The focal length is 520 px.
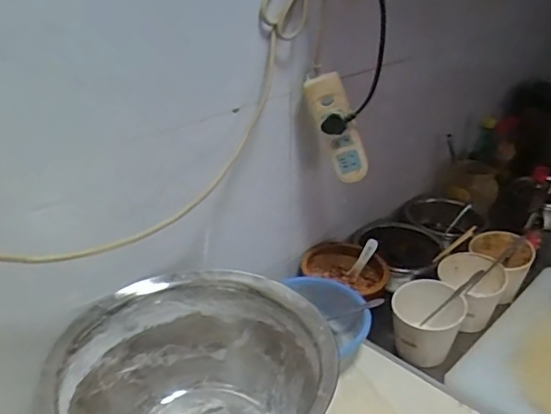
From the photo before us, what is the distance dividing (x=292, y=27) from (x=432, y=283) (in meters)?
0.471

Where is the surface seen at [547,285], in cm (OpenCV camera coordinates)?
(51.3, 14.9, 98.7)

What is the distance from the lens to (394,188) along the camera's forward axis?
1.128 m

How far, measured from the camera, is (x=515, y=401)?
730 millimetres

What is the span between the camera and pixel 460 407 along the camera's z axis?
2.282ft

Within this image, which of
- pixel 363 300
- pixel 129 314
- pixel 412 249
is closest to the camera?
pixel 129 314

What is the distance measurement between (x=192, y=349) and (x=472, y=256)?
529 mm

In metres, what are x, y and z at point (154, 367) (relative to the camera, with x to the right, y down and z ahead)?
(-0.165, 0.218, 0.710)

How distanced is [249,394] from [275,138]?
37.8 cm

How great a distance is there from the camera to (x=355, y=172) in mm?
809

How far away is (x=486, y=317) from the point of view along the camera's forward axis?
906 mm

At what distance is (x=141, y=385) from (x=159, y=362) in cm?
3.7

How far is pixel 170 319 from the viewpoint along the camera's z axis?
0.726 m

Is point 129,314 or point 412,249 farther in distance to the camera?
point 412,249

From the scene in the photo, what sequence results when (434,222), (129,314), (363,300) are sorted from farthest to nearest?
(434,222)
(363,300)
(129,314)

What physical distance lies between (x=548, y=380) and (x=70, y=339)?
675 mm

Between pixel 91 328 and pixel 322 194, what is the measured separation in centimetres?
49.4

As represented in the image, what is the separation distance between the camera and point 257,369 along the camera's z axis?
0.717 meters

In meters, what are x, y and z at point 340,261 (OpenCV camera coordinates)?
(0.122, 0.102, 0.981)

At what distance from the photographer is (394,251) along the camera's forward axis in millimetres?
975

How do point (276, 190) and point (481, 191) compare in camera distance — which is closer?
point (276, 190)

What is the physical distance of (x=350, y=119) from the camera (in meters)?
0.757

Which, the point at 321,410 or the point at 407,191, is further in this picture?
the point at 407,191
